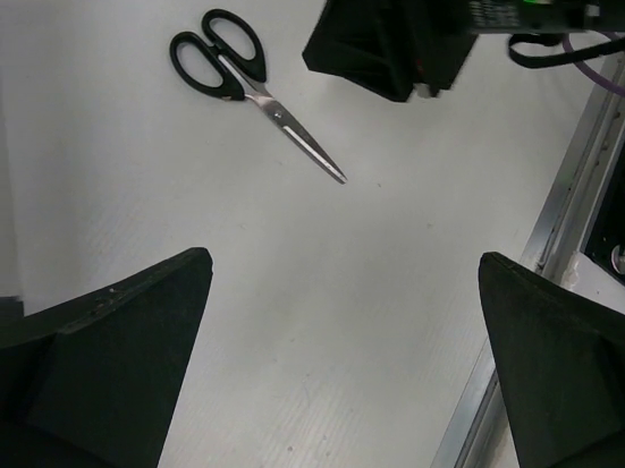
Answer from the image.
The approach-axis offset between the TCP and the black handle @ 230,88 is 7.3 inches.
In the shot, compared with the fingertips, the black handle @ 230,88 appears higher.
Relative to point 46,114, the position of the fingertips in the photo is lower.
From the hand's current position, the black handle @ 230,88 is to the left.
